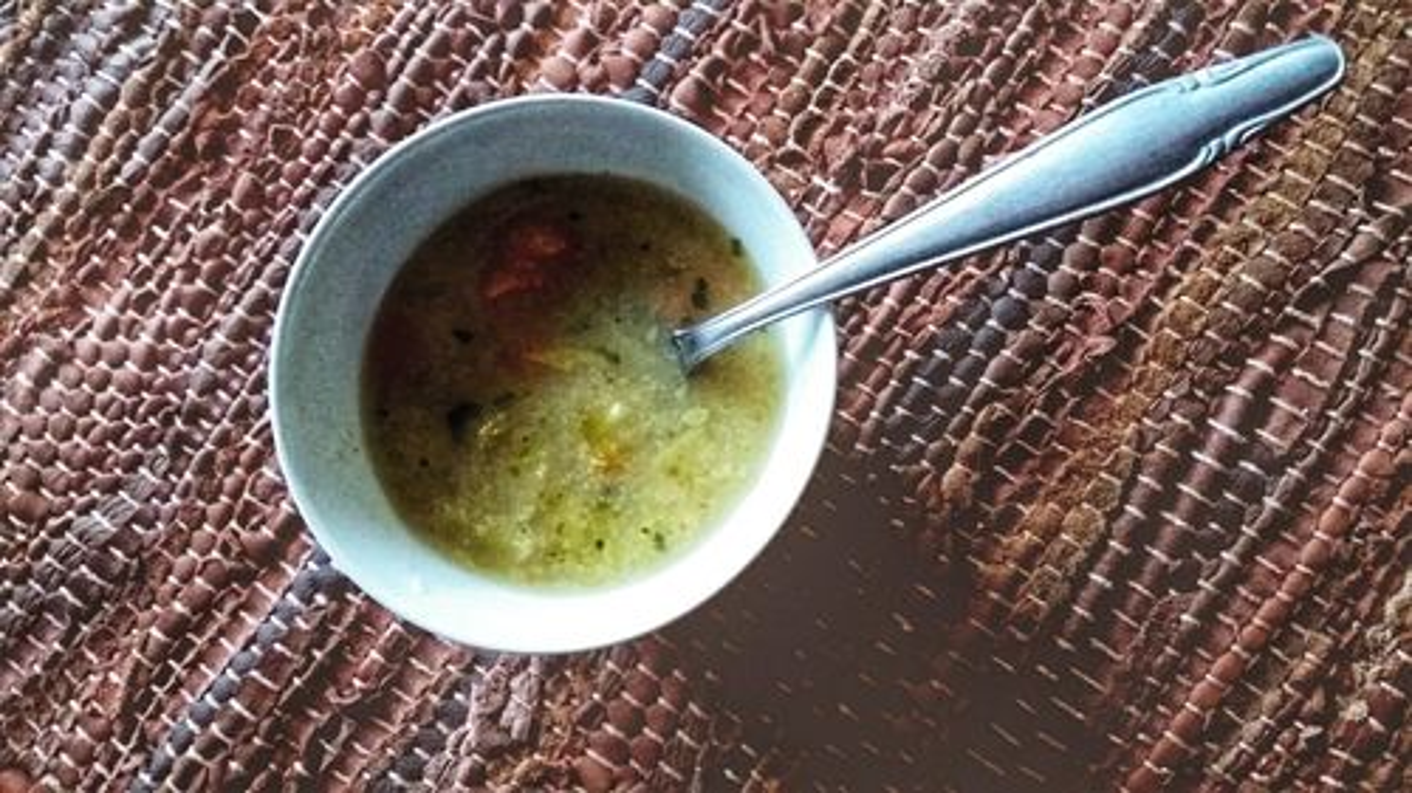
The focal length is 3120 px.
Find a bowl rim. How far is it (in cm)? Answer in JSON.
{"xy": [323, 241], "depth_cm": 67.4}
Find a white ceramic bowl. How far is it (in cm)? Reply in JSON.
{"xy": [351, 311], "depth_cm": 68.4}
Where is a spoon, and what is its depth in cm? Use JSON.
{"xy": [1057, 179], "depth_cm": 66.5}
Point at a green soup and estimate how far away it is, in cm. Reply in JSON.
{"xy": [566, 382], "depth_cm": 68.8}
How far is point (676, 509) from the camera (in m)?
0.681
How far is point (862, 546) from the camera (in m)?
0.696
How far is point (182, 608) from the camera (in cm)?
71.2
